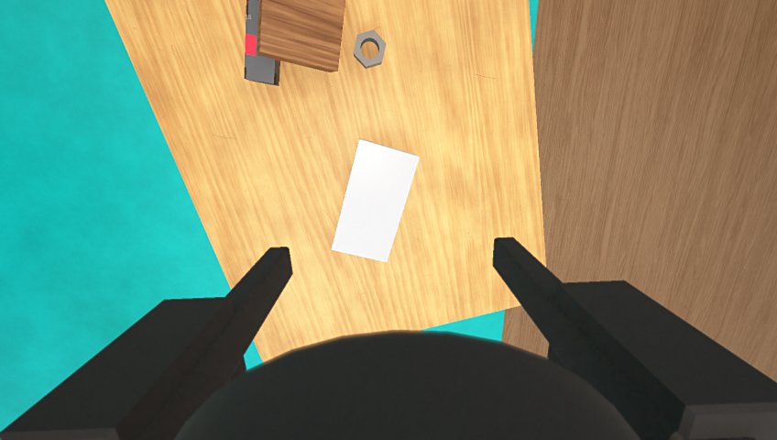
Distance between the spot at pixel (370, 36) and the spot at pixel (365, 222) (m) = 0.206
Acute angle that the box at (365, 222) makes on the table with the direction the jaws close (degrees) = 71
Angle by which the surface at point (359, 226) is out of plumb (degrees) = 90
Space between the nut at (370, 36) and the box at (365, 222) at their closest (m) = 0.077
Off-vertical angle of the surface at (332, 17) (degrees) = 68
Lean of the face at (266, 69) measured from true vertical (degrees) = 90
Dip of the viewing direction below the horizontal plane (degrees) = 72
